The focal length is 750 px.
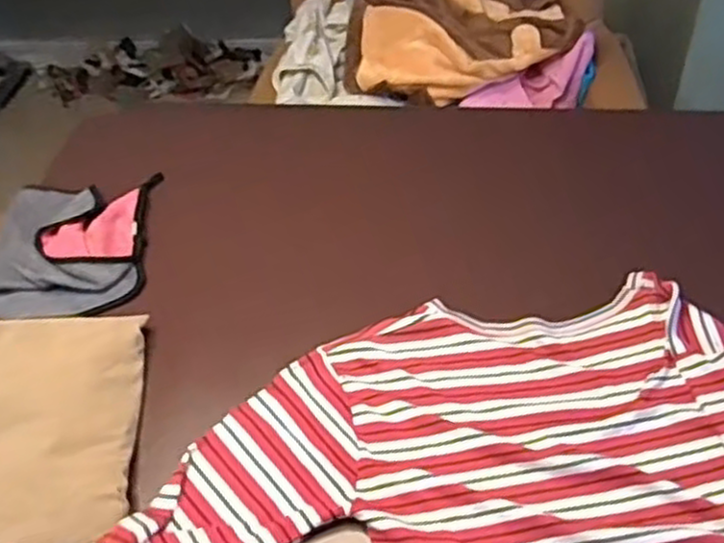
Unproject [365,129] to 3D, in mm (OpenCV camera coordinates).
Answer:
(8, -208, 1120)

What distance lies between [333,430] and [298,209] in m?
0.410

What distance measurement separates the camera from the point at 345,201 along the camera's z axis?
3.418 ft

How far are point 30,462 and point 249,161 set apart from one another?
0.526m

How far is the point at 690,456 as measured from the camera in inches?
24.53

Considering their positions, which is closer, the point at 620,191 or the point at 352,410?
the point at 352,410

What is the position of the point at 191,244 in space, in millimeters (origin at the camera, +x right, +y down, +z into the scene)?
(-203, -31, 922)

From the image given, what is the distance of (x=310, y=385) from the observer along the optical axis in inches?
28.33

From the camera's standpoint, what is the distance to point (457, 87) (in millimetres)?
1286

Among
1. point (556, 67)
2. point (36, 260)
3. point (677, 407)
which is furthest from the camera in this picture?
point (556, 67)

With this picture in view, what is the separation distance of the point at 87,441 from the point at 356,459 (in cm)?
23.3

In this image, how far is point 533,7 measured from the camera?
1.365 meters

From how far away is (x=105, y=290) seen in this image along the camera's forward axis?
0.832m

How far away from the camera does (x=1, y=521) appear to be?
0.615m

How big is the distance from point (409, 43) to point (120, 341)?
0.784m

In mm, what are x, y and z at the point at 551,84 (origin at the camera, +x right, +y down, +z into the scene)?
(336, -328, 1317)

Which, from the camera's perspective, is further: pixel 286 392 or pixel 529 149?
pixel 529 149

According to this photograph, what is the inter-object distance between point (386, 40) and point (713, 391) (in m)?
0.876

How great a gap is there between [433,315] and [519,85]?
0.712 metres

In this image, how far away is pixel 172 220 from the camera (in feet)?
3.066

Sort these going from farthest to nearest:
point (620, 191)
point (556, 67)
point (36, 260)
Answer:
point (556, 67), point (620, 191), point (36, 260)

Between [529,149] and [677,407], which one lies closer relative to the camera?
[677,407]

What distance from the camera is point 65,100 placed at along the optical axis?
8.868 feet
